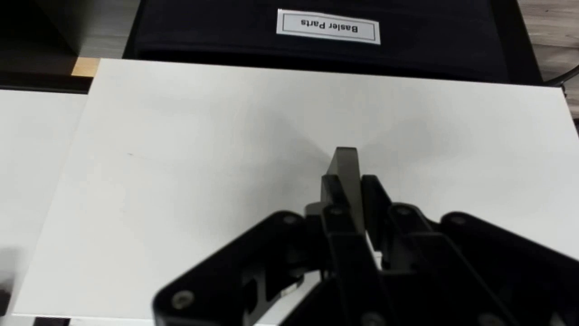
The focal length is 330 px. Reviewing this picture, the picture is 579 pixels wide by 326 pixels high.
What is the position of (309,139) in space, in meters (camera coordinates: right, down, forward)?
(0.012, -0.016, 0.216)

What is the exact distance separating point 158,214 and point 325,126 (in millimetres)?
117

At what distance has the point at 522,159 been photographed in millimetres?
219

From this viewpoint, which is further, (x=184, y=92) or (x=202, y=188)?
(x=184, y=92)

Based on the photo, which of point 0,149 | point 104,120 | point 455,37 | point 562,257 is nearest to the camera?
point 562,257

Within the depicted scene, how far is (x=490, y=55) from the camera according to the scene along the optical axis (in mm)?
294

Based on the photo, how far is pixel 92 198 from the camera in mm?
189

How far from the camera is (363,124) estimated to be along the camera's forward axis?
225 millimetres

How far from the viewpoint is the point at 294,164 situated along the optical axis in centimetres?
20.8

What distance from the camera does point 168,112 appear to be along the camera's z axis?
0.219 meters

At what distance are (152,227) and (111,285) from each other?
34 mm

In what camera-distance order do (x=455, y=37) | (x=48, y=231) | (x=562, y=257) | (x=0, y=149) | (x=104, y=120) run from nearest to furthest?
(x=562, y=257) → (x=48, y=231) → (x=104, y=120) → (x=0, y=149) → (x=455, y=37)

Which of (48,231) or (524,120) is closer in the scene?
(48,231)

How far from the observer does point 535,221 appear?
0.200 m

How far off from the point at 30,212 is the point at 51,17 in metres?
0.626

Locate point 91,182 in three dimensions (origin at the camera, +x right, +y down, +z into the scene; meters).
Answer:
(-0.117, 0.011, 0.194)

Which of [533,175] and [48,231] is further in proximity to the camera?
[533,175]

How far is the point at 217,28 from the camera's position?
27.8cm

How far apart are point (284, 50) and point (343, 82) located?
0.064 m

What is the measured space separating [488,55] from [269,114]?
21.0cm

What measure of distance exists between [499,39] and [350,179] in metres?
0.243

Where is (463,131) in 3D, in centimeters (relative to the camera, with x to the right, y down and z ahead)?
(11.8, -2.2, 22.7)

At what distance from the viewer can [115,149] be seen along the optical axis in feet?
0.671
